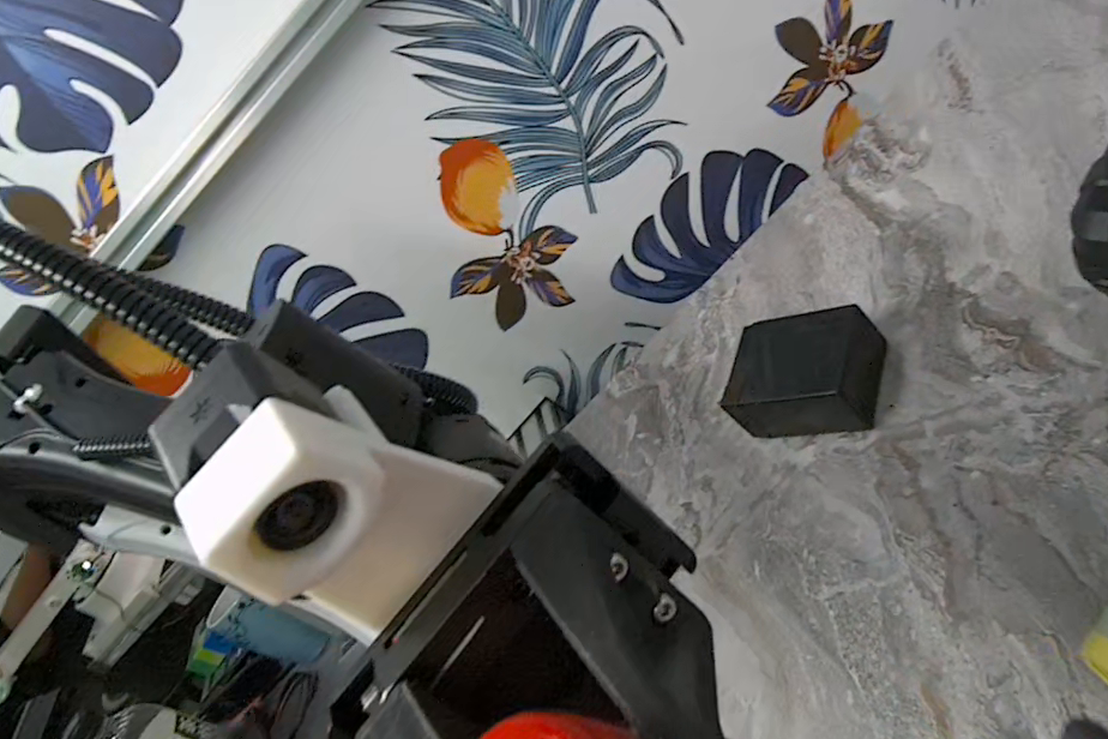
Q: Please, the length of the small black box at <805, 376>? Measure in inches.
A: 4.4 in
Q: Range to the small black box at <805, 376>? Measure in inches.
A: 22.0 in
